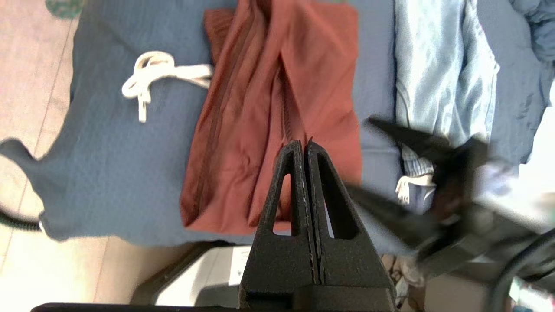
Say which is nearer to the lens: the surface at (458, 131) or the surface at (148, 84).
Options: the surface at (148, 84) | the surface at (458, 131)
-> the surface at (148, 84)
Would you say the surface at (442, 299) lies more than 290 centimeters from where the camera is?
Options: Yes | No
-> No
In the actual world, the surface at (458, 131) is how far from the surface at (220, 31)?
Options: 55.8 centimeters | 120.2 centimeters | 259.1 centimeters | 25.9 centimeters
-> 55.8 centimeters
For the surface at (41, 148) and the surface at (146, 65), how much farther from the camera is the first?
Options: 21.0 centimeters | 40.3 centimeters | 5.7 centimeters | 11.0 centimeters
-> 40.3 centimeters
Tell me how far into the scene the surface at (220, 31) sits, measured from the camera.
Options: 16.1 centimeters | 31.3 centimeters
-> 31.3 centimeters
